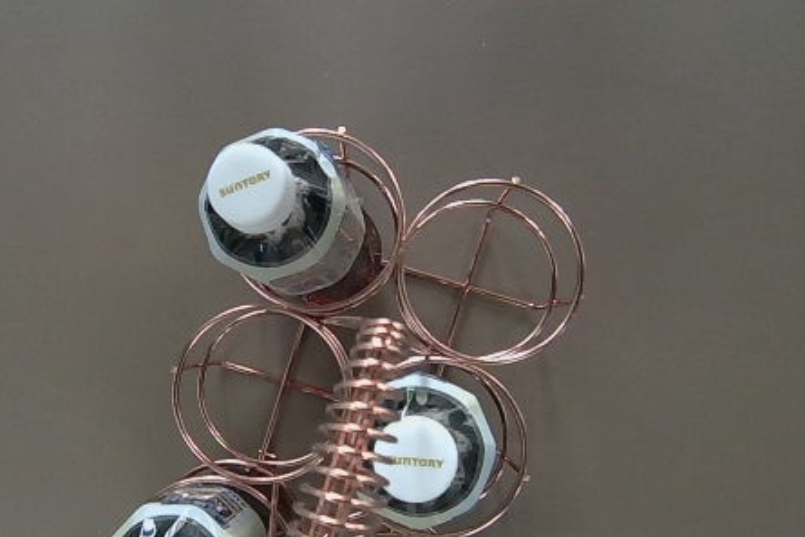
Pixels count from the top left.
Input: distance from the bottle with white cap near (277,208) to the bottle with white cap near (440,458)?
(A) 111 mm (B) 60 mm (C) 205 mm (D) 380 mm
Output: A
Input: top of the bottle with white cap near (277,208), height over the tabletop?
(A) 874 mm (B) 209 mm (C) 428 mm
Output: B
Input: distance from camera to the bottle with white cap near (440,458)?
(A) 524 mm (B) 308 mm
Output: B
